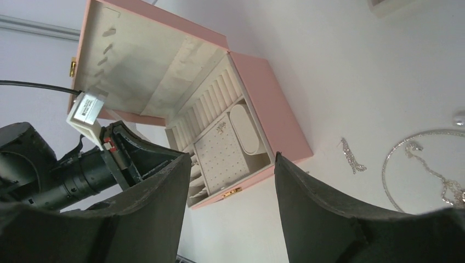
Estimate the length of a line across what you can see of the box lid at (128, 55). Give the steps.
True size ≈ 17.4 cm
Opposite edges: (81, 36), (197, 84)
Apparent size = sqrt((197 - 81)^2 + (84 - 36)^2) = 126 px
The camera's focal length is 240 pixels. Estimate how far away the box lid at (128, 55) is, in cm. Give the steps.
Depth = focal length * true size / apparent size = 240 * 17.4 / 126 = 33.1 cm
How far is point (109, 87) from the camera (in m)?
0.36
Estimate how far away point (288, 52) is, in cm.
34.7
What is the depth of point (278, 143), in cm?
29.4
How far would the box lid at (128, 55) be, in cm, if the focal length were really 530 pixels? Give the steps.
Depth = focal length * true size / apparent size = 530 * 17.4 / 126 = 73.2 cm
